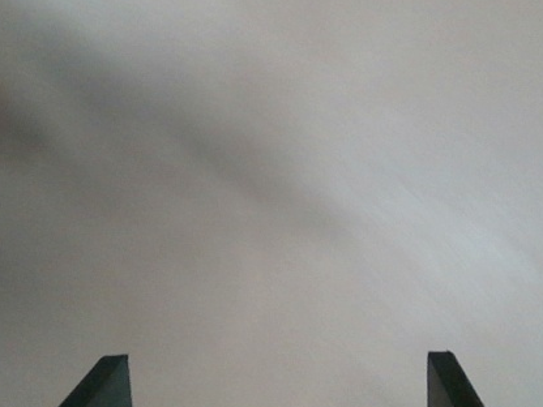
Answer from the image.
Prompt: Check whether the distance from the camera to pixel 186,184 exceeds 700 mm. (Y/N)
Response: N.

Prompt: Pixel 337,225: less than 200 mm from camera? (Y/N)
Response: N.

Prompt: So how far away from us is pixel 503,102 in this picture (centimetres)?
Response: 32.4 cm.

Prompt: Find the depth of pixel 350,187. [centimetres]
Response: 33.9 cm.

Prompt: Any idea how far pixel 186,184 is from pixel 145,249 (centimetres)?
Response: 5.3 cm.

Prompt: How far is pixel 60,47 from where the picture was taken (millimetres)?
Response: 339 mm.

